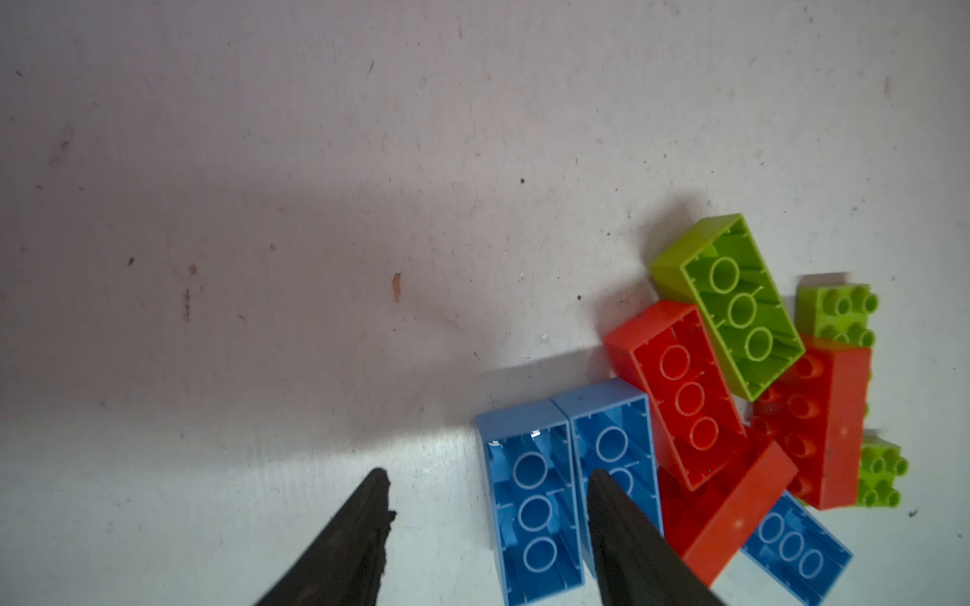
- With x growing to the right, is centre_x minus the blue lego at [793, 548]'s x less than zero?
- Yes
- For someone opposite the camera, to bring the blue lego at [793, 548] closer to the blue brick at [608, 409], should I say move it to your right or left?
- Right
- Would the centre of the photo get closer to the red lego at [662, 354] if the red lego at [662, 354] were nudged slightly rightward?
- No
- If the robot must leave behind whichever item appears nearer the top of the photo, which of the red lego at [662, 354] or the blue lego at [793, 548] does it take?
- The blue lego
